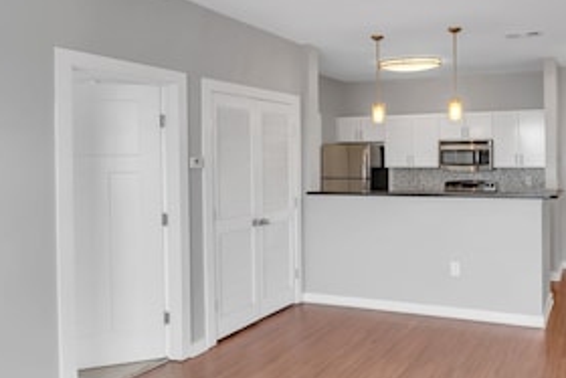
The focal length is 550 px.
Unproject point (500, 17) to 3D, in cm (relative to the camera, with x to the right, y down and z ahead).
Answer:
(180, -142, 427)

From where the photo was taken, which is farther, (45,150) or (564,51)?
(564,51)

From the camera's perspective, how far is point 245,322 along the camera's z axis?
490 centimetres

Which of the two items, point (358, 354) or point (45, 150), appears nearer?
point (45, 150)

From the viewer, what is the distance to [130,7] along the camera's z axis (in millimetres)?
3791

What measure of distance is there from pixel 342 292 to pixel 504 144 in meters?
2.90

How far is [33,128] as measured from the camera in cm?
322

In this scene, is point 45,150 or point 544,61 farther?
point 544,61

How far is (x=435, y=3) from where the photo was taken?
3956 mm

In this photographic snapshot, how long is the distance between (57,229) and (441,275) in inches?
122

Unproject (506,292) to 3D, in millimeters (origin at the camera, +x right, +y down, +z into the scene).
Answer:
(1948, 899, 4522)

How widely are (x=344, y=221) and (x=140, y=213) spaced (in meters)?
1.98

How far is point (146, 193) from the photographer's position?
420 centimetres

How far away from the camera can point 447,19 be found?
4383 millimetres

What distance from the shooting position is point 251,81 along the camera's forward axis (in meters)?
4.92

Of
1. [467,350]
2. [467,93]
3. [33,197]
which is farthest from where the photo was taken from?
[467,93]

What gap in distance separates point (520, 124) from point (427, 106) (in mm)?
1378

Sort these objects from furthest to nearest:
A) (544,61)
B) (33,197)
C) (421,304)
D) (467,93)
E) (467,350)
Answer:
1. (467,93)
2. (544,61)
3. (421,304)
4. (467,350)
5. (33,197)

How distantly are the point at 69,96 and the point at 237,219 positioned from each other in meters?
1.79

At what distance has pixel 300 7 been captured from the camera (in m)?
4.25

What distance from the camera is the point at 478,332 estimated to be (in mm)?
4344

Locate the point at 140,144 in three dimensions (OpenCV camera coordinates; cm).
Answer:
(-96, -32, 419)

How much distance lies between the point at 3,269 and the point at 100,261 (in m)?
1.09
